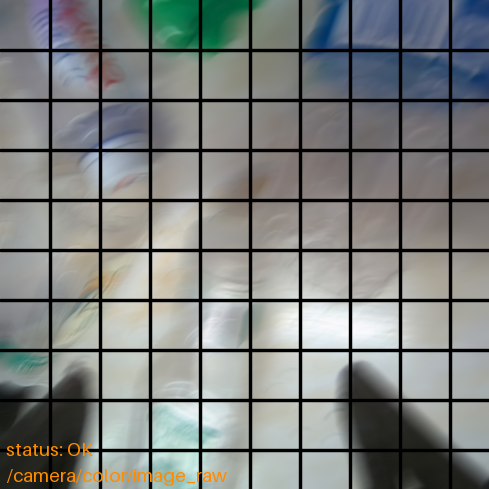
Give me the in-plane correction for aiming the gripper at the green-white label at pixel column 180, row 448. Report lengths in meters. The move is 0.015 meters left and 0.067 meters down.
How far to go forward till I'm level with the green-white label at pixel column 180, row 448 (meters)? I'd say 0.017 meters.
